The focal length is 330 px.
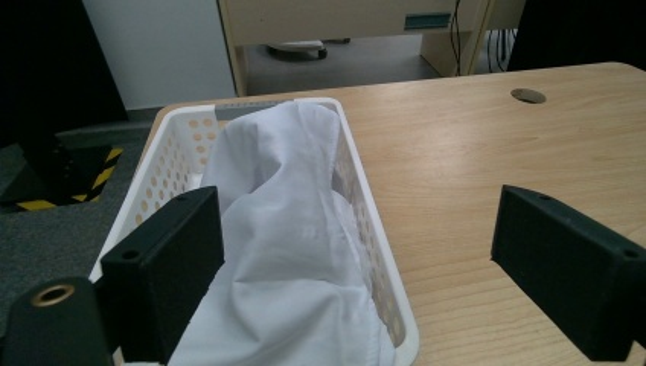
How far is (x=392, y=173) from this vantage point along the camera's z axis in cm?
36.6

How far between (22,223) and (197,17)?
3.215 feet

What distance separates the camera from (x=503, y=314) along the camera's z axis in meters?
0.24

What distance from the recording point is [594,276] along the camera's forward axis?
0.07 m

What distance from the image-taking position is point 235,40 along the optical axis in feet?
4.66

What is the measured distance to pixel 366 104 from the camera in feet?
1.58

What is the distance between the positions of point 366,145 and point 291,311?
28.5 centimetres

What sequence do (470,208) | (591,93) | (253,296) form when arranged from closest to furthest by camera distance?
(253,296) < (470,208) < (591,93)

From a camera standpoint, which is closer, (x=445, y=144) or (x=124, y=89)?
(x=445, y=144)

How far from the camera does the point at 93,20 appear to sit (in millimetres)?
1265

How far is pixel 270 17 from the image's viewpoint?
1383 millimetres

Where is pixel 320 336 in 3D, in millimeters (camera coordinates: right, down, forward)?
(-1, 70, 150)

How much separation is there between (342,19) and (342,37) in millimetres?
80

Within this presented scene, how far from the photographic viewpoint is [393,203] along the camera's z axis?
33.1 cm

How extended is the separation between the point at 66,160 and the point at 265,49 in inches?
55.17

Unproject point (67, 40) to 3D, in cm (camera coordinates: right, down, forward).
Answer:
(-96.4, -53.8, 123.6)

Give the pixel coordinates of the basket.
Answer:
(381, 305)

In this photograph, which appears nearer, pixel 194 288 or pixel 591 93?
pixel 194 288
